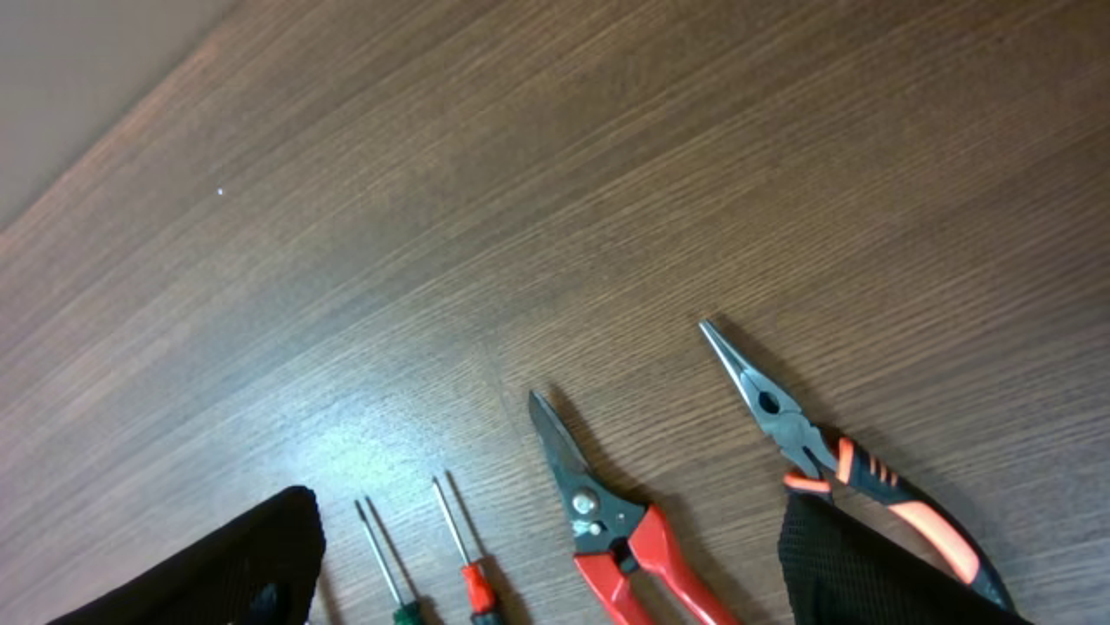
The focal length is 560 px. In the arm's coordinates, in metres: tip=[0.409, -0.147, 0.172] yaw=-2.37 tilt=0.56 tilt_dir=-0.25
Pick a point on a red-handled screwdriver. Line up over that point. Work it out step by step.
Red-handled screwdriver: at (483, 598)
Spot straight below the gripper: (672, 400)
Error right in the image ≈ -0.094 m
Error up in the image ≈ -0.104 m
Image right, in the arm's axes = (cos(yaw), sin(yaw)) = (cos(-2.37), sin(-2.37)) = (-0.717, -0.697)
Image up, in the arm's axes = (-sin(yaw), cos(yaw)) = (0.697, -0.717)
Move = error right × image right + error up × image up = -0.094 × (-0.717, -0.697) + (-0.104) × (0.697, -0.717) = (-0.005, 0.140) m
Target = tip + move = (0.409, -0.147) + (-0.005, 0.140) = (0.404, -0.007) m
Distance to move = √((-0.005)² + 0.140²) = 0.140 m
Lined up before moving (within 0.02 m)? 0.140 ≥ 0.02, so no
